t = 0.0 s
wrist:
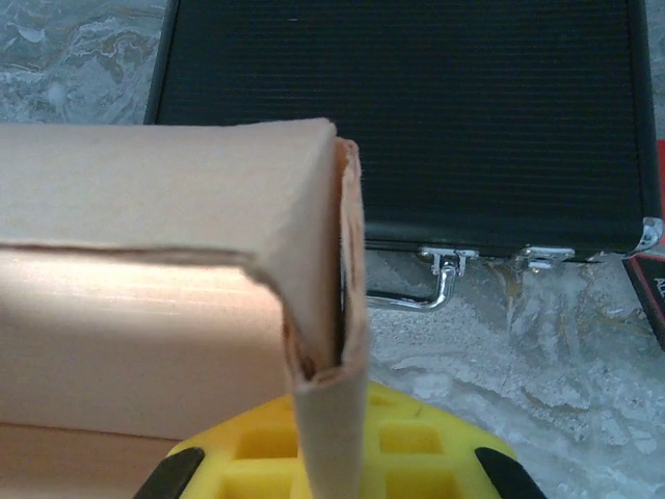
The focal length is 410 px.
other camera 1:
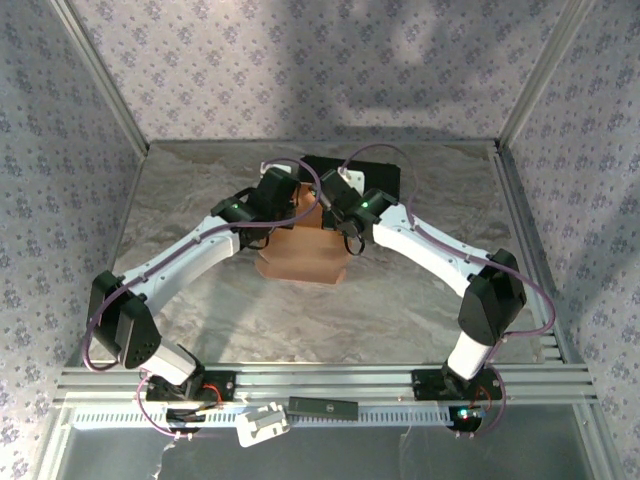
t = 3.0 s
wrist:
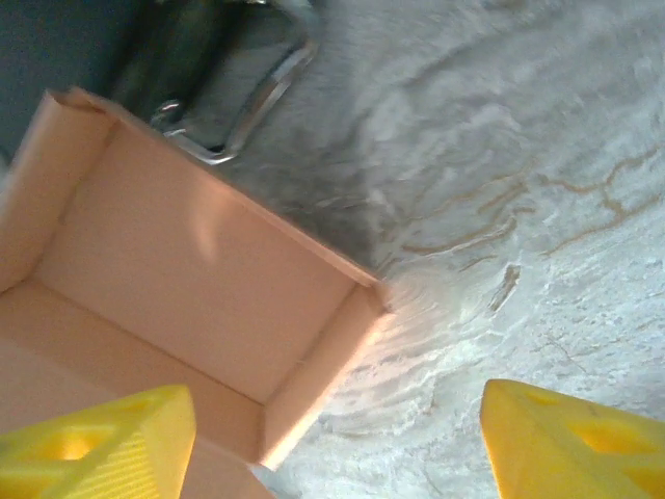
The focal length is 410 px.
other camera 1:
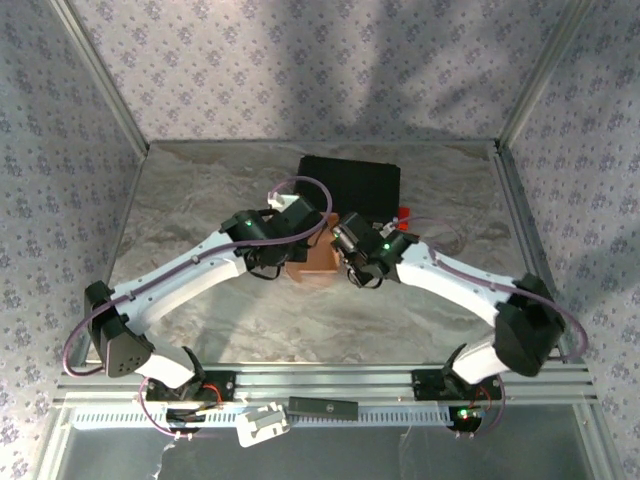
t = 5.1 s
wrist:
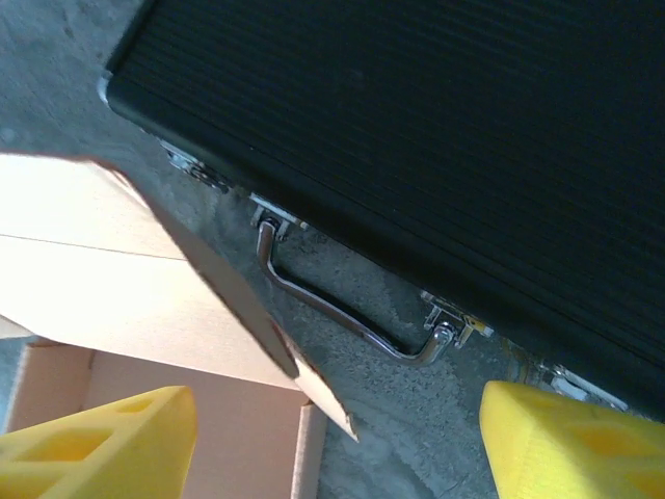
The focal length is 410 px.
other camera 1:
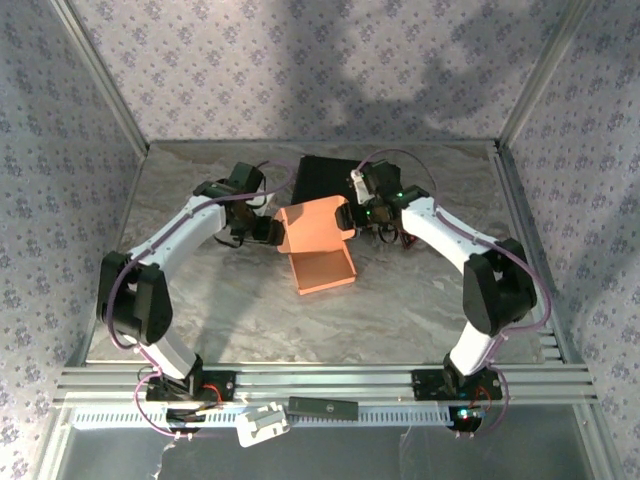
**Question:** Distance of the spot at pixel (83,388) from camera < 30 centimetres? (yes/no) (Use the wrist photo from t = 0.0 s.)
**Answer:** Yes

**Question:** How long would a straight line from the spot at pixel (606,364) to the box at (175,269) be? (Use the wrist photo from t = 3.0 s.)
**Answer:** It's about 20.2 centimetres.

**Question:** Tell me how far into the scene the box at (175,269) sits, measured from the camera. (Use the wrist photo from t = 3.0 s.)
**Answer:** The box at (175,269) sits about 20.8 centimetres away.

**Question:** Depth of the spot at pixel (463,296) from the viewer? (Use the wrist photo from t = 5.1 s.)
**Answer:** Estimated at 14.7 centimetres.

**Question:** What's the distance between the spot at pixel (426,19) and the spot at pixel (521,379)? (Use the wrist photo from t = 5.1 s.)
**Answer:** I'd say 16.4 centimetres.

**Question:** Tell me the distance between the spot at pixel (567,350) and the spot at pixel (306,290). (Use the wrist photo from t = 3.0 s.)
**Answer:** About 12.3 centimetres.

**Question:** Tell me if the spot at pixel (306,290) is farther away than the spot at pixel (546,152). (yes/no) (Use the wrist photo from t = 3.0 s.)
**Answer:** Yes

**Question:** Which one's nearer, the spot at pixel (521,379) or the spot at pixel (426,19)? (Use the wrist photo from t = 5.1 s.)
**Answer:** The spot at pixel (426,19) is the nearer one.

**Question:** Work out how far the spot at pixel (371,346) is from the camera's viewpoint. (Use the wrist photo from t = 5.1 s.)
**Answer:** Maybe 20.9 centimetres.

